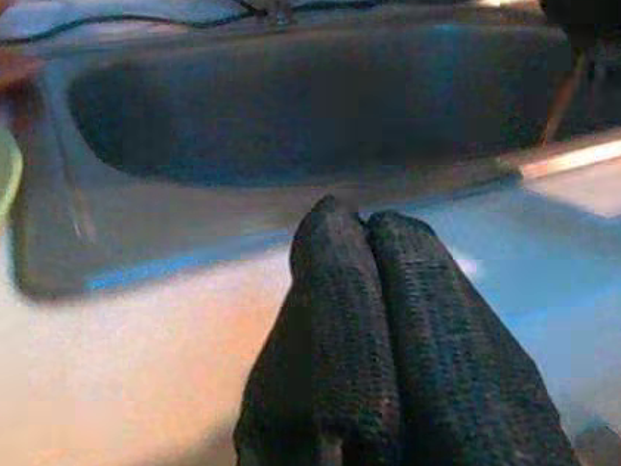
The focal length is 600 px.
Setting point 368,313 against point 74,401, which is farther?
point 74,401

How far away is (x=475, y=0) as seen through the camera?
675 millimetres

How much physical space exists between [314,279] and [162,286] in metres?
0.110

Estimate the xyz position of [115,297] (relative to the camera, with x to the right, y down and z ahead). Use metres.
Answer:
(-0.055, 0.018, 0.170)

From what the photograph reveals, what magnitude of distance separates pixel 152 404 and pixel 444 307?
9.0 cm

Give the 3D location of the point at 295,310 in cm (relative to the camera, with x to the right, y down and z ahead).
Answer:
(-0.2, 0.9, 7.1)

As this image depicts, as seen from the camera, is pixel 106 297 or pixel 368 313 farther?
pixel 106 297

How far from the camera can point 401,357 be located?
6.5 centimetres

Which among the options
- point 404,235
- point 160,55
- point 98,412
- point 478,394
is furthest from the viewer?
point 160,55

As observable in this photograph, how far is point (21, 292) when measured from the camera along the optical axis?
0.571 ft

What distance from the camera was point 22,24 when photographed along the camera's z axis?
524 mm

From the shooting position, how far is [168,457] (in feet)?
0.423

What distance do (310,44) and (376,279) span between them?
0.520 metres

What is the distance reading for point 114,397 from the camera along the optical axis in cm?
13.9

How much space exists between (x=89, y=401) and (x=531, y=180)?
18.1cm

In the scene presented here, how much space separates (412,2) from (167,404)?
632mm

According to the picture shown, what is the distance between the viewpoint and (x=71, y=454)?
0.128 m

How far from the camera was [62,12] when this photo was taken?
0.532 meters

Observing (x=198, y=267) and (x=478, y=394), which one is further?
(x=198, y=267)

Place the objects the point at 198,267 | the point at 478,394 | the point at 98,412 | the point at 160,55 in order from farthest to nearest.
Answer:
the point at 160,55, the point at 198,267, the point at 98,412, the point at 478,394

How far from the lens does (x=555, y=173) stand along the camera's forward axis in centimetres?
24.4

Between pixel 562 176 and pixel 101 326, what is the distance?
0.185m

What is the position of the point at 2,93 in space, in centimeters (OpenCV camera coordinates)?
(-19.6, -8.9, 37.6)
